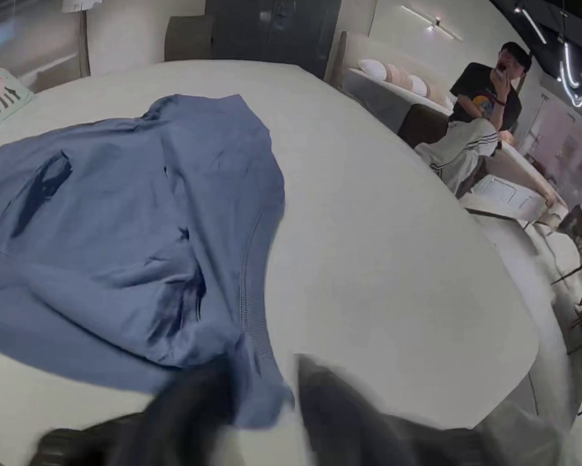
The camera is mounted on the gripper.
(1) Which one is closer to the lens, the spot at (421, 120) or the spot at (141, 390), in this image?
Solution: The spot at (141, 390).
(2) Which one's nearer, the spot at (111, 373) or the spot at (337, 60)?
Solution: The spot at (111, 373).
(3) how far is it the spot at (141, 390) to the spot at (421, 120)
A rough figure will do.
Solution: 181 centimeters.
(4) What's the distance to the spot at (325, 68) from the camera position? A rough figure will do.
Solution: 244 centimeters.
